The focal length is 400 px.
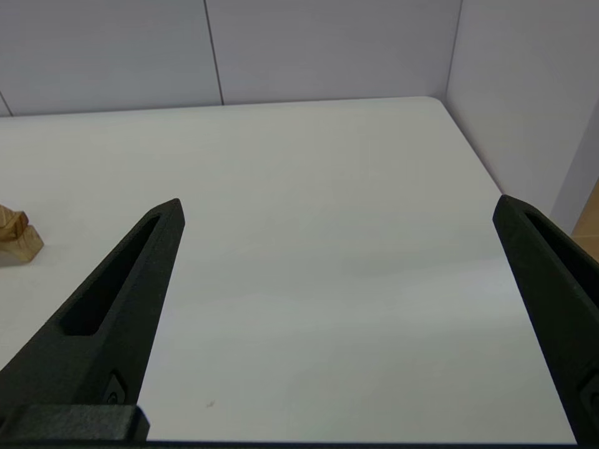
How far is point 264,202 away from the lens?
1.551 ft

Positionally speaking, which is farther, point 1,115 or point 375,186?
point 1,115

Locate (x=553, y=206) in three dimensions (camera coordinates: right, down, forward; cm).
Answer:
(23.6, -1.7, 37.2)

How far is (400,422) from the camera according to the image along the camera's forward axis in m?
0.267

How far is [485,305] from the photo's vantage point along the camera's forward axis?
0.338m

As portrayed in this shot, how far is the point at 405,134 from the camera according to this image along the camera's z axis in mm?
586

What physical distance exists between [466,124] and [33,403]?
2.006ft

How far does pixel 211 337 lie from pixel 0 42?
23.83 inches

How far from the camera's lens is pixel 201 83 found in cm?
65.6

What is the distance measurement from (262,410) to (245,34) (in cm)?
53.5

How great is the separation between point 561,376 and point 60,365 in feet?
0.338

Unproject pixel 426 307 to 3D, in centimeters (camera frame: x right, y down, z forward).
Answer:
(10.8, 7.0, 34.0)

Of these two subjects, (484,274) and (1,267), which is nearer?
(484,274)

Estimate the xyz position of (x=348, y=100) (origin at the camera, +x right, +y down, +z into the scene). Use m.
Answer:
(0.083, -0.210, 0.681)

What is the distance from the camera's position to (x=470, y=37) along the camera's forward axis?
21.96 inches

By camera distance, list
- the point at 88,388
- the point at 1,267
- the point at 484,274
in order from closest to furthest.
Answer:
the point at 88,388
the point at 484,274
the point at 1,267

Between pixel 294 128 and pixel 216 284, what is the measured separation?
32.7cm

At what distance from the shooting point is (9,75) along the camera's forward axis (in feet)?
2.120

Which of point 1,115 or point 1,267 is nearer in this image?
point 1,267

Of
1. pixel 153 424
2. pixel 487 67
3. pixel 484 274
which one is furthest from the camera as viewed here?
pixel 487 67

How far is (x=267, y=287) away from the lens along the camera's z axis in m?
0.367

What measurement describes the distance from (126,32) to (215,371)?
540mm

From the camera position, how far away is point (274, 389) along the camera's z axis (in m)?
0.290
